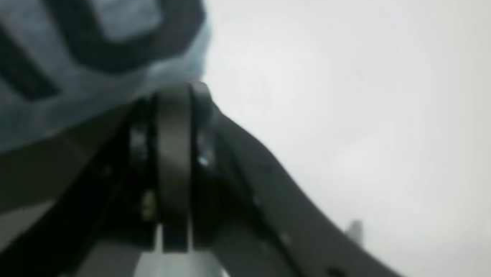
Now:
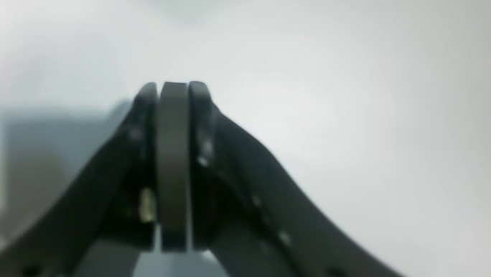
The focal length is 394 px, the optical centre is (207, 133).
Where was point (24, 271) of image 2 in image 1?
on the gripper
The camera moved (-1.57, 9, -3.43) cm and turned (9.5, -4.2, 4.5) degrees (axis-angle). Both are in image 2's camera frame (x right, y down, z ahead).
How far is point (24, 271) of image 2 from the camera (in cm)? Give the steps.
Match in image 1: it moves with the camera, so can't triangulate
Estimated depth ≈ 5.7 cm
